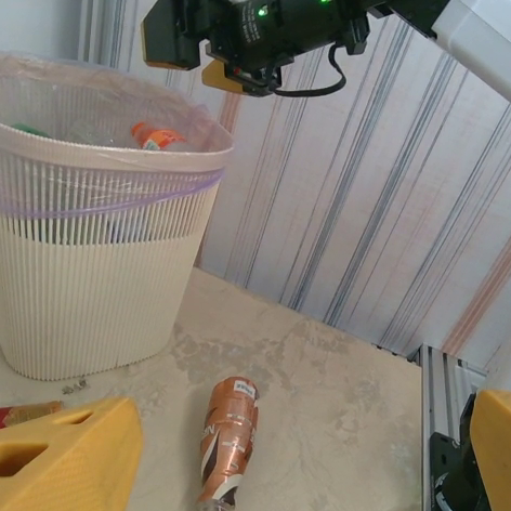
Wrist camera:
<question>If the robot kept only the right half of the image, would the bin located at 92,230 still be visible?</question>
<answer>No</answer>
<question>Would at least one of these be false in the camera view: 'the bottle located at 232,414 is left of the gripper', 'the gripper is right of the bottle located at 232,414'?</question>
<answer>No</answer>
